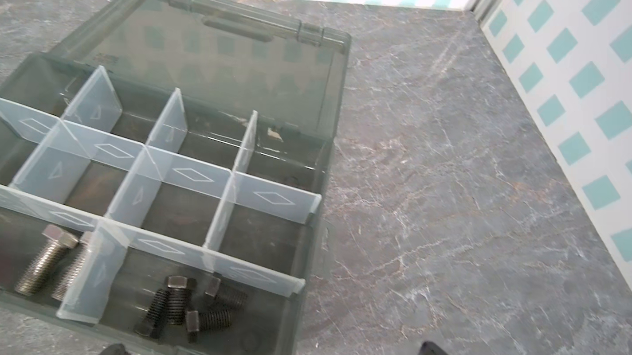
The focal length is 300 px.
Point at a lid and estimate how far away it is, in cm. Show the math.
Pixel: (243, 57)
Endpoints: (92, 17), (342, 87)
Size in the image = √((342 - 92)² + (87 - 17)²) = 260 px
True size ≈ 30.4 cm
Depth = focal length × true size / size in the image = 300 × 30.4 / 260 = 35.1 cm
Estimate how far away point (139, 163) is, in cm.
23.1
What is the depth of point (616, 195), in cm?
33.9
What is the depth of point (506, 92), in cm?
40.1
